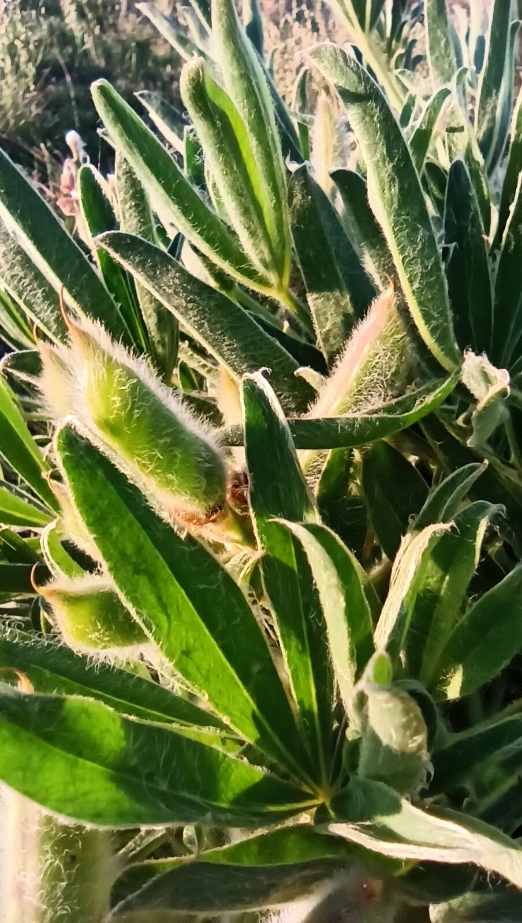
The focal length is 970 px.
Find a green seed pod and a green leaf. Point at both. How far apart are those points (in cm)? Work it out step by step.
Green seed pod: pixel (146, 427), depth ≈ 11.5 cm
Green leaf: pixel (289, 563), depth ≈ 11.8 cm
Difference in the image plane ≈ 2.4 cm
Depth difference = 11.8 - 11.5 = 0.3 cm
Distance = √(difference in the image plane² + depth difference²) = √(2.4² + 0.3²) = 2.4 cm
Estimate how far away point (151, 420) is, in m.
0.115
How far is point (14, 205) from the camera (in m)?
0.139
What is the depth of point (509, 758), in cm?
11.5
